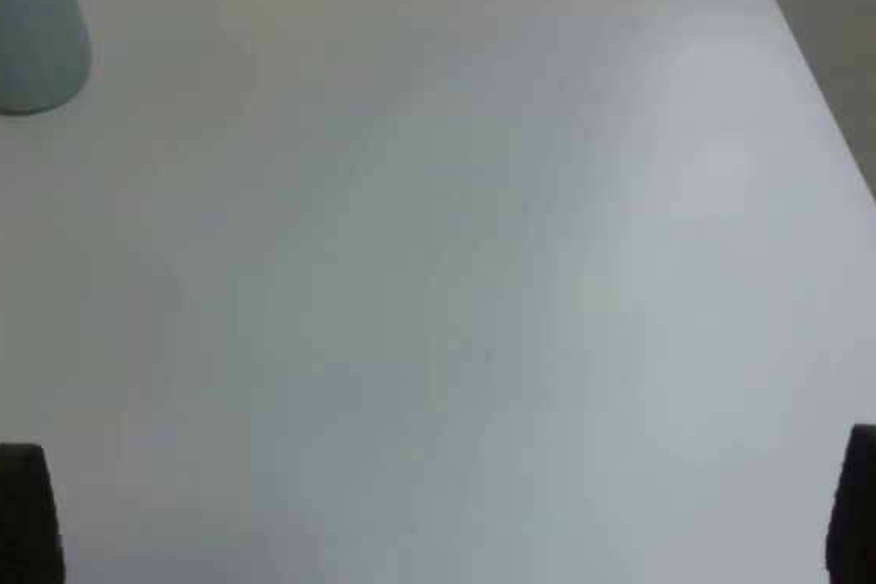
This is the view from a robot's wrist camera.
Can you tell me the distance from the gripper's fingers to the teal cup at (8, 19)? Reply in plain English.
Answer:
The distance separating the teal cup at (8, 19) from the fingertips is 40.2 cm.
